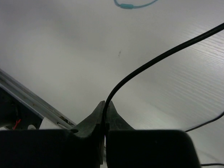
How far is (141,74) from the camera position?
27.2 cm

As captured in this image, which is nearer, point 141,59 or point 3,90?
point 141,59

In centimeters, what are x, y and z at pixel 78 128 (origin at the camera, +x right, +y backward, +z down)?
(-1.8, -7.8, 2.4)

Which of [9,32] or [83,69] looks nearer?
[83,69]

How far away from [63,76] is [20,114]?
0.175 m

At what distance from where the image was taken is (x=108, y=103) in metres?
0.130

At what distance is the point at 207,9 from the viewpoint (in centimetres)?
23.0

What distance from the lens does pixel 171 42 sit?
251mm

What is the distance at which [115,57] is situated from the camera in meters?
0.289

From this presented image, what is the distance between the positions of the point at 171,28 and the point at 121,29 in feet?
0.303

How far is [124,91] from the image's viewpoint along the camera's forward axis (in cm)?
28.4

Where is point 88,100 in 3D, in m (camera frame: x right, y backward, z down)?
(-0.053, -0.315, 0.037)

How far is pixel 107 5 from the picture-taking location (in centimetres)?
29.0

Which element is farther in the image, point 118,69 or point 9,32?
point 9,32

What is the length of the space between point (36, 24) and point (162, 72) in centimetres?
33.0

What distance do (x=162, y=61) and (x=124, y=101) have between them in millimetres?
105

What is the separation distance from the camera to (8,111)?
0.359 meters
